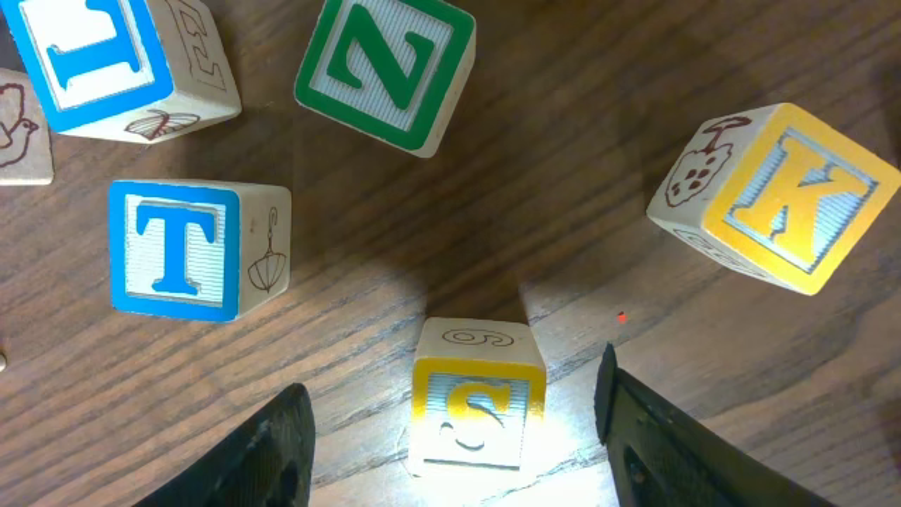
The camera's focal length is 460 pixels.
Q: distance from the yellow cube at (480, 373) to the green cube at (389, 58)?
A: Approx. 6.9 centimeters.
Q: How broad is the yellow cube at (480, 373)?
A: Approx. 2.9 centimeters.
